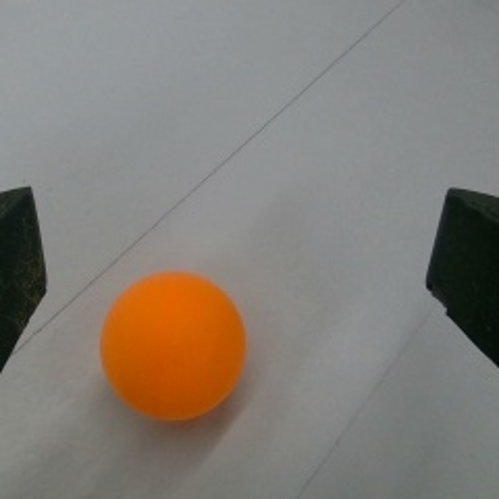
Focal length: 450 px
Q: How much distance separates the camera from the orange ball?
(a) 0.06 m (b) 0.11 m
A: b
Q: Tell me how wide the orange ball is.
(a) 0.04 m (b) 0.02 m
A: a
